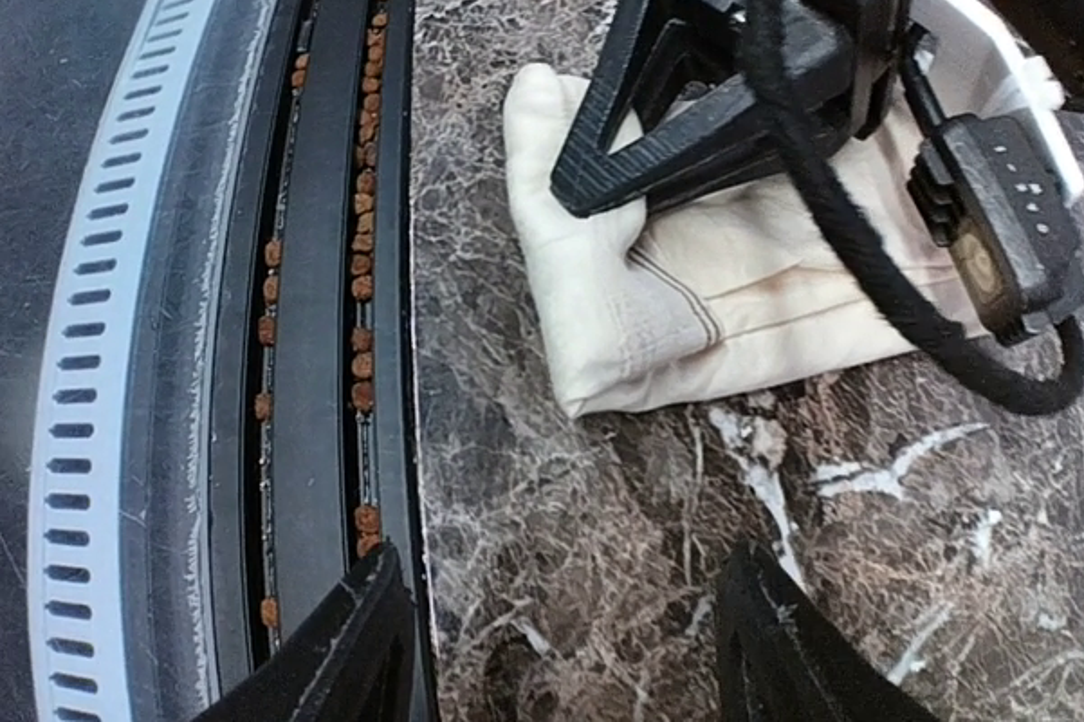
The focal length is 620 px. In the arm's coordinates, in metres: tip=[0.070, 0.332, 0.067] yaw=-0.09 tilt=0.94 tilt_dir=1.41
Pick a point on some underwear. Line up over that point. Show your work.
Underwear: at (722, 307)
Spot straight below the gripper: (541, 599)
Error right in the picture ≈ 0.047 m
Error up in the picture ≈ 0.075 m
Picture right, in the arm's axes = (cos(yaw), sin(yaw)) = (cos(-0.09), sin(-0.09)) = (0.996, -0.090)
Picture up, in the arm's axes = (-sin(yaw), cos(yaw)) = (0.090, 0.996)
Move = error right * picture right + error up * picture up = 0.047 * (0.996, -0.090) + 0.075 * (0.090, 0.996) = (0.054, 0.070) m
Goal = tip + move = (0.070, 0.332) + (0.054, 0.070) = (0.124, 0.402) m
Distance to move = sqrt(0.054^2 + 0.070^2) = 0.088 m
Lined up already (within 0.02 m)? 0.088 >= 0.02, so no
